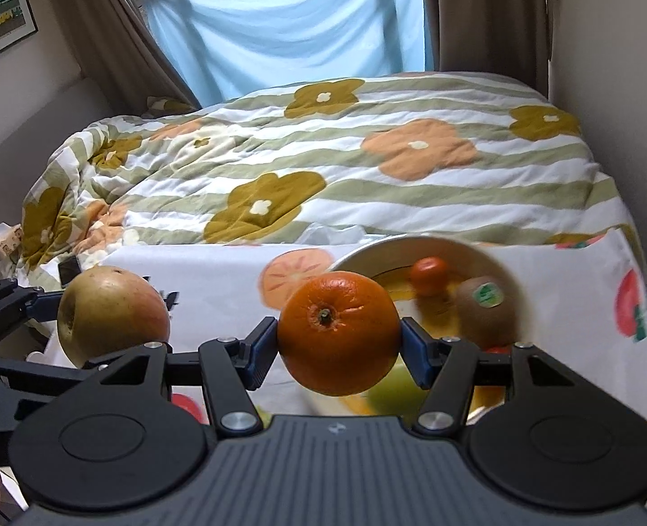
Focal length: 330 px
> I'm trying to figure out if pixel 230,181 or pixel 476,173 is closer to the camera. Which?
pixel 476,173
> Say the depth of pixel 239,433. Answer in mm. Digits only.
57
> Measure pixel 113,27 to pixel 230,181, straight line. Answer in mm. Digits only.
1259
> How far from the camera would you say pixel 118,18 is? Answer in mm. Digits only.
1070
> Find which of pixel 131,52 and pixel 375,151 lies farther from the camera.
pixel 131,52
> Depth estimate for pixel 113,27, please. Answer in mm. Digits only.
1115
